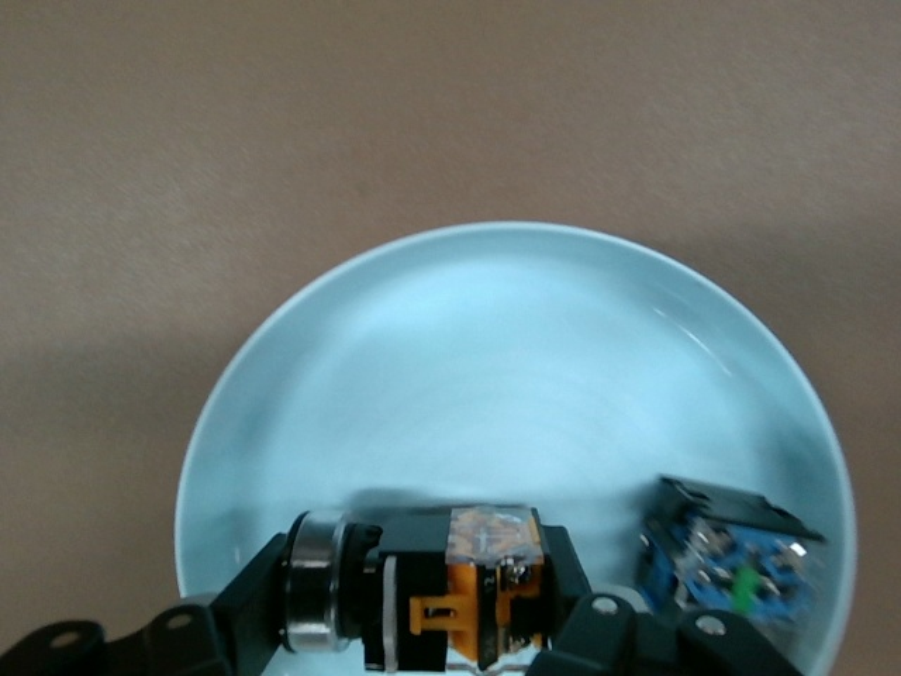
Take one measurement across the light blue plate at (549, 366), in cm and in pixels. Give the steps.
Real size: about 16.7 cm
Edge pixels: (214, 390), (845, 470)
Size in the image = sqrt((845 - 214)^2 + (470 - 390)^2) = 636 px
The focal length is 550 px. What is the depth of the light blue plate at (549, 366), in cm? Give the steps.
Distance = focal length * real size / size in the image = 550 * 16.7 / 636 = 14.4 cm
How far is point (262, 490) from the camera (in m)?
0.163
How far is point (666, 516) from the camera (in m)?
0.150
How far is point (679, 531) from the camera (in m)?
0.144
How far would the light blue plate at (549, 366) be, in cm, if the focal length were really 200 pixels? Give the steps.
Distance = focal length * real size / size in the image = 200 * 16.7 / 636 = 5.3 cm
